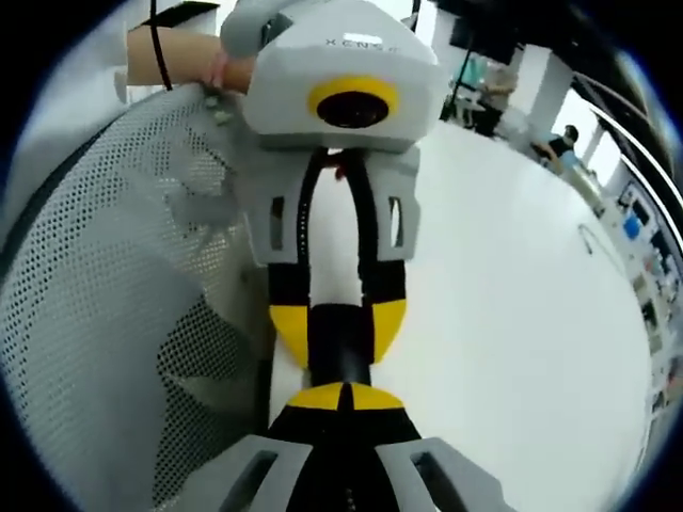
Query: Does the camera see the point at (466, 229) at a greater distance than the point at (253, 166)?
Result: yes
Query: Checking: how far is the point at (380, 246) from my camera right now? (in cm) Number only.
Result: 11.5
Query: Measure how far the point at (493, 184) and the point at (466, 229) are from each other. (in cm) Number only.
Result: 19.7
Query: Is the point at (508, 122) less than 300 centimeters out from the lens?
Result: yes
